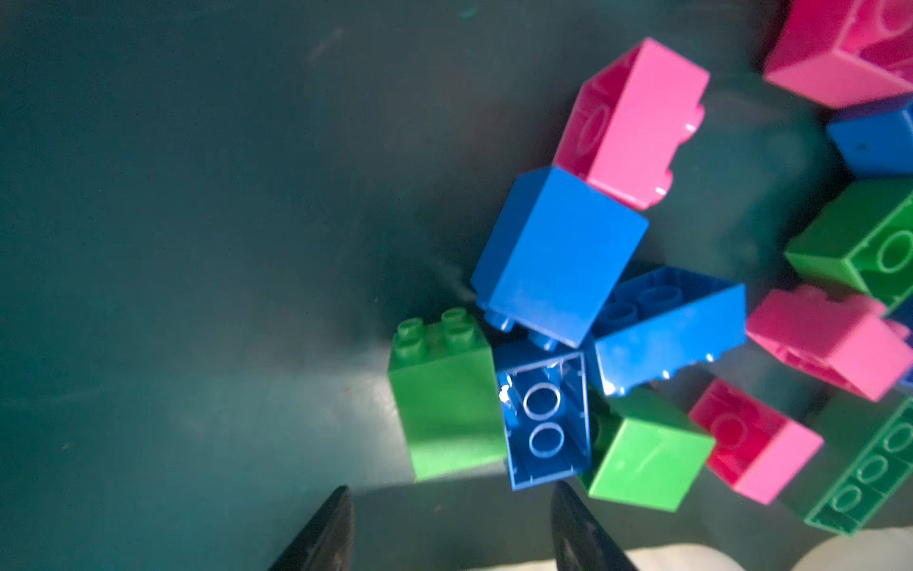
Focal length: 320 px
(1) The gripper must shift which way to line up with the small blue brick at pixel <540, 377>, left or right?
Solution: In this image, the small blue brick at pixel <540, 377> sits on the gripper's right.
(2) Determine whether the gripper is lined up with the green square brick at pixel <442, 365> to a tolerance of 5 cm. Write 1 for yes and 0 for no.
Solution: 1
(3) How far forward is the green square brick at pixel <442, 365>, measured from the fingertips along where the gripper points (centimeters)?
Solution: Ignoring sideways offset, the green square brick at pixel <442, 365> is ahead of the fingertips along the tool axis by 1.6 cm.
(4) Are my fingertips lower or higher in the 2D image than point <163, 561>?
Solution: In the 2D image, the fingertips appear higher than point <163, 561>.
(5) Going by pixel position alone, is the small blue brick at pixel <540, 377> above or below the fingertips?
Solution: The small blue brick at pixel <540, 377> appears above the fingertips in the shot.
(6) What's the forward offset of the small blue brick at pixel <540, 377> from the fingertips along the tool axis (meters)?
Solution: For the fingertips to be even with the small blue brick at pixel <540, 377>, the arm must advance 0.026 m.
